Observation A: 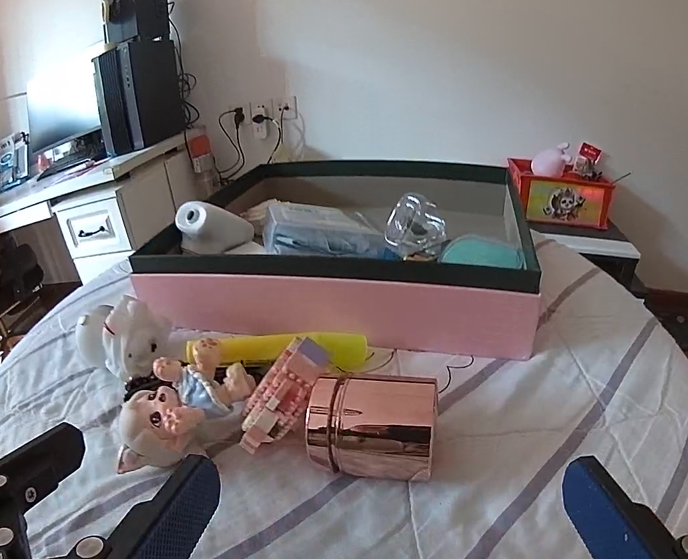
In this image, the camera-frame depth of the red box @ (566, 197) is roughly 114.5 cm.
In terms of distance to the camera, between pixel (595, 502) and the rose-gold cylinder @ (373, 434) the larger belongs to the rose-gold cylinder @ (373, 434).
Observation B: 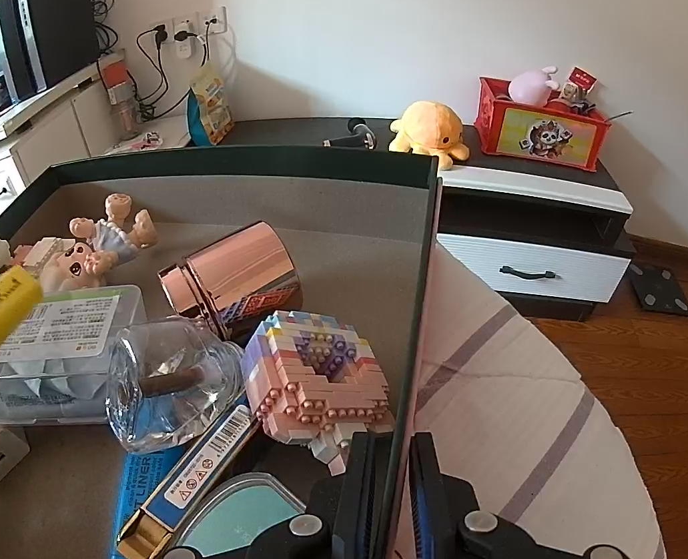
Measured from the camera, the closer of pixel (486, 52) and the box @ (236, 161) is the box @ (236, 161).
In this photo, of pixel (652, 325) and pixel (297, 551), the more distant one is pixel (652, 325).
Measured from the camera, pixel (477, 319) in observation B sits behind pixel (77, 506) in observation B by 6.5 cm.
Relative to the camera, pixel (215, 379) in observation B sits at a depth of 13.6 cm.
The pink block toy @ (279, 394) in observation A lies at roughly 17.0 cm from the camera.
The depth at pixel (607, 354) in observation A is 21.9 cm.
